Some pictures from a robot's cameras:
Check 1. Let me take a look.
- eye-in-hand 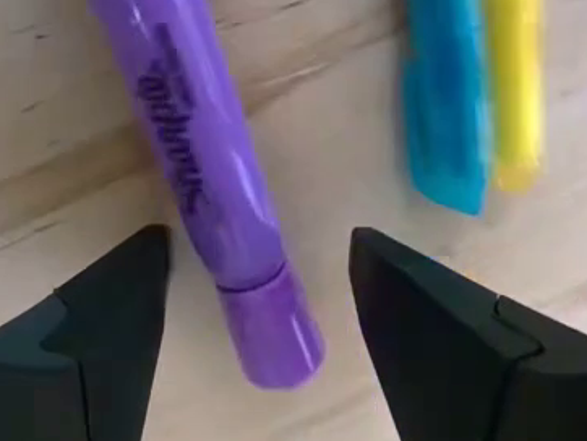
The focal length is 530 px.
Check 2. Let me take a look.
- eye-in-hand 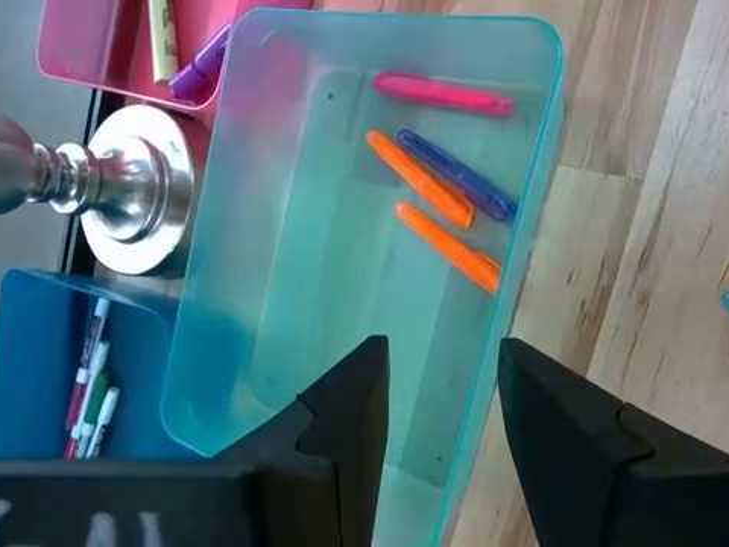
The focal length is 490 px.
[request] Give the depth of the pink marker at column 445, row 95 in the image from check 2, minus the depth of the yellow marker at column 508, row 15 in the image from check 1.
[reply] 7.3 inches
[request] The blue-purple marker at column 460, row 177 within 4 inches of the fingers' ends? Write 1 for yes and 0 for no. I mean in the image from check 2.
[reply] 0
